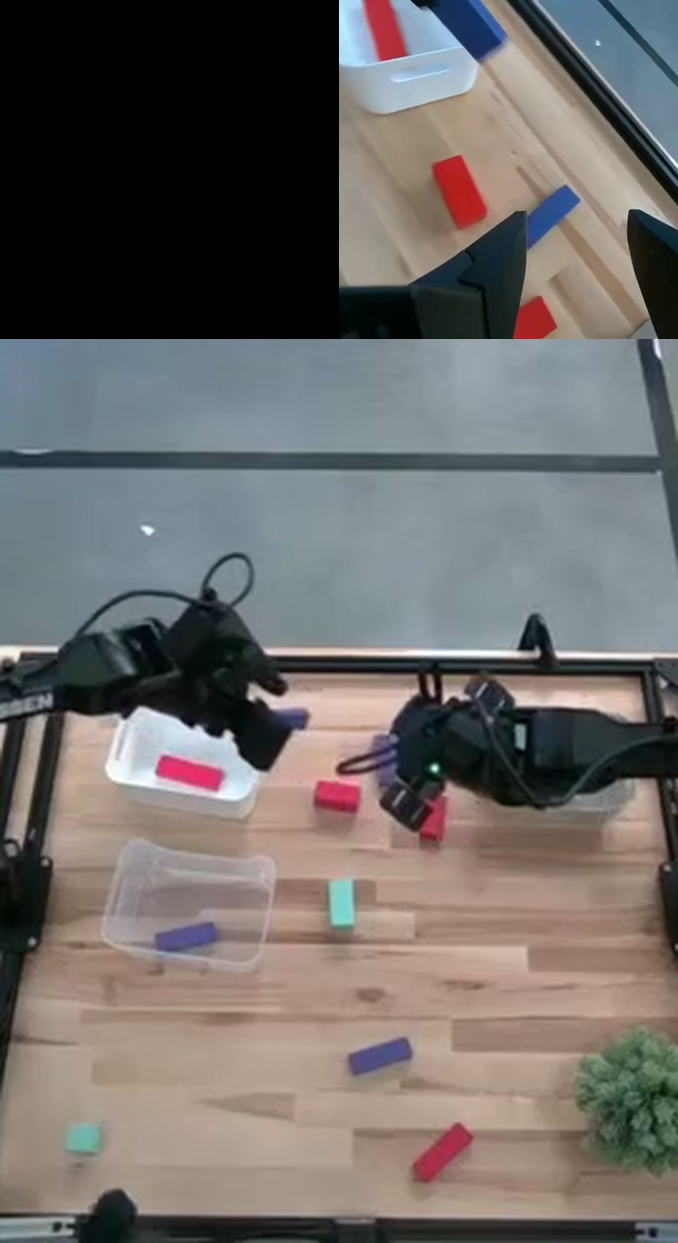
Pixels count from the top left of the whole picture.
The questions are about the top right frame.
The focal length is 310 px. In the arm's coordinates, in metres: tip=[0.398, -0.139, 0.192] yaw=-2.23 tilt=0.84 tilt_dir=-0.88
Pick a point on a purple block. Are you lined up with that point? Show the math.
Purple block: pixel (551, 214)
Going straight down, the gripper lands at: (511, 282)
Gap right in the image ≈ 0.034 m
Gap up in the image ≈ 0.066 m
Image right, in the arm's axes = (cos(yaw), sin(yaw)) = (cos(-2.23), sin(-2.23)) = (-0.612, -0.790)
Image up, in the arm's axes = (-sin(yaw), cos(yaw)) = (0.790, -0.612)
Move = gap right × image right + gap up × image up = 0.034 × (-0.612, -0.790) + 0.066 × (0.790, -0.612) = (0.031, -0.067) m
New position = tip + move = (0.398, -0.139) + (0.031, -0.067) = (0.429, -0.206) m
Distance to move = √(0.031² + (-0.067)²) = 0.074 m
Lined up (within 0.02 m)? 0.074 ≥ 0.02, so no
